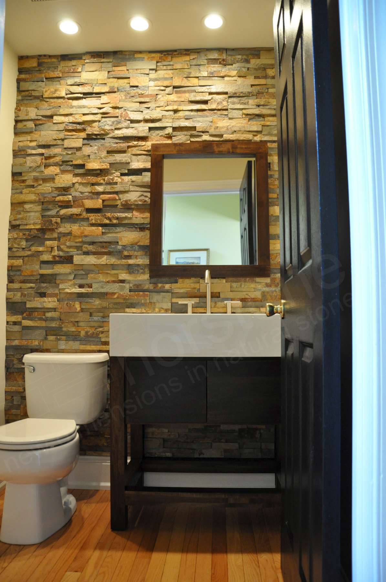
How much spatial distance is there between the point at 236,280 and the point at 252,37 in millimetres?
1419

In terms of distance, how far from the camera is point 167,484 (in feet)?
7.21

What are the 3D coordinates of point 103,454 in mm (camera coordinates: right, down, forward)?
(-516, 944, 2371)

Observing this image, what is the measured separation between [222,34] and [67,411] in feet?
7.47

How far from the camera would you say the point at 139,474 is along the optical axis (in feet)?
6.97

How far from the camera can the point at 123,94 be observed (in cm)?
250

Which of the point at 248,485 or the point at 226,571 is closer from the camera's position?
the point at 226,571

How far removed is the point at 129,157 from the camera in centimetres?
248

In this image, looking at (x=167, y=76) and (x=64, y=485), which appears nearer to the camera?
(x=64, y=485)

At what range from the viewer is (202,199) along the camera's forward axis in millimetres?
2426

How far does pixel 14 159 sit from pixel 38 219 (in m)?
0.41

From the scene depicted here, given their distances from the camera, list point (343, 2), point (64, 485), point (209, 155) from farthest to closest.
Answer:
point (209, 155), point (64, 485), point (343, 2)

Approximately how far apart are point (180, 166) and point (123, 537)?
6.44ft

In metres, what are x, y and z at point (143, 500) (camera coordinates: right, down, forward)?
(-0.22, 0.93, 1.82)

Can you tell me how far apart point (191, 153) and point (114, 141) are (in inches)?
18.7

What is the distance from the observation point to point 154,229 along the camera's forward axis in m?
2.42

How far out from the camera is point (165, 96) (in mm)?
2479

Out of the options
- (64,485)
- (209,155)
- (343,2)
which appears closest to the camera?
(343,2)

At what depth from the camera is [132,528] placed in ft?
6.16

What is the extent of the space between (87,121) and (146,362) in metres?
1.56

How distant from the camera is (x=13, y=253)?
8.20 ft

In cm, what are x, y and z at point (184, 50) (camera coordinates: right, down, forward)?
(-5, -146, 249)

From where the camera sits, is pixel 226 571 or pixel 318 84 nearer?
pixel 318 84
